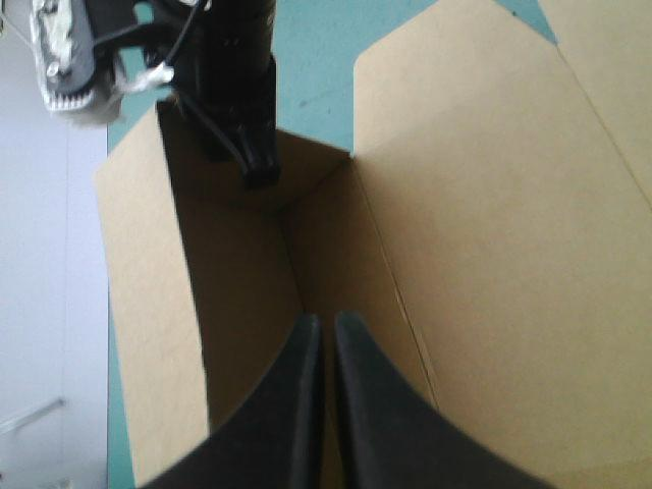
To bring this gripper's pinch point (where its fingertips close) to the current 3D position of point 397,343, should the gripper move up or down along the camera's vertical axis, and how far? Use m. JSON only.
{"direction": "down", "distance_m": 0.065}

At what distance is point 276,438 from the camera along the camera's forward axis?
7.0 cm

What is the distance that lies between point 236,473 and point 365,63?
1.388ft

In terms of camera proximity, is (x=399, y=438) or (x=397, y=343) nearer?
(x=399, y=438)

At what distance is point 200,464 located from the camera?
0.064 metres

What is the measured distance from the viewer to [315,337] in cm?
10.3

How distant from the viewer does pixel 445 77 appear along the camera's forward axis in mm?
392

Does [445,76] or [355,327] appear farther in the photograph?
[445,76]

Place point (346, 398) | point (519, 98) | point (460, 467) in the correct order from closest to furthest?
point (460, 467) < point (346, 398) < point (519, 98)

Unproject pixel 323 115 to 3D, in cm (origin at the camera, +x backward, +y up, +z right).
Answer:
(-48.1, 9.9, 0.2)

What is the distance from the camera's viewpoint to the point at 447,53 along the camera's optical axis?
0.393m

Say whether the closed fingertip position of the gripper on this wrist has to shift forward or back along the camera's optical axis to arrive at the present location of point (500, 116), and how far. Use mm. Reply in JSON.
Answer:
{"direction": "forward", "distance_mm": 239}

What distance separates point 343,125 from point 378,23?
0.316 feet

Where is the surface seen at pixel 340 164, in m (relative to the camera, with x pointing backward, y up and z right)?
(-0.447, 0.049, 0.017)

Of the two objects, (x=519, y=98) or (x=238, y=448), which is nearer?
(x=238, y=448)

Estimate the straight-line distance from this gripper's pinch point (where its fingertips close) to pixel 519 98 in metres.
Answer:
0.292

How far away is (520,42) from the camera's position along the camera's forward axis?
358 mm

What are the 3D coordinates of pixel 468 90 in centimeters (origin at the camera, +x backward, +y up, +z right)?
(-37.8, 9.7, 10.9)

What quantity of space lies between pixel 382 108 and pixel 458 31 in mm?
83

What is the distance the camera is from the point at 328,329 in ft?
1.424

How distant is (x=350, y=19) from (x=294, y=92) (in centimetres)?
8.7

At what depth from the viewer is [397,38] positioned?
42.7 centimetres

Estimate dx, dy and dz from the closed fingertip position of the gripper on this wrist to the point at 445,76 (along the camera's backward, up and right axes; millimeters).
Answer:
(-272, 142, 94)

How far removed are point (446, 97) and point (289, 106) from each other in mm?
178

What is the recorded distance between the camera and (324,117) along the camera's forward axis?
480mm

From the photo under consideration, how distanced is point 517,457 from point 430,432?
0.994ft

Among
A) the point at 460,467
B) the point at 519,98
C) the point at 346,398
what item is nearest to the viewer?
the point at 460,467
